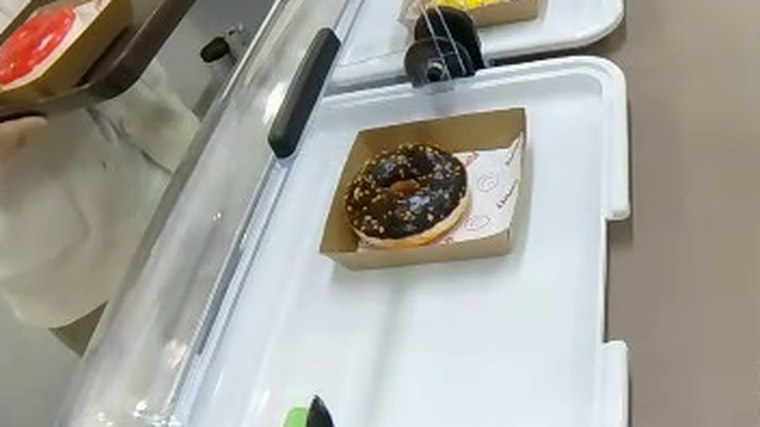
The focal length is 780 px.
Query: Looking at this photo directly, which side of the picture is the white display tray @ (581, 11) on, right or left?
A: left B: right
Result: B
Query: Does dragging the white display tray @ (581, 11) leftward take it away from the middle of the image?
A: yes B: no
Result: B
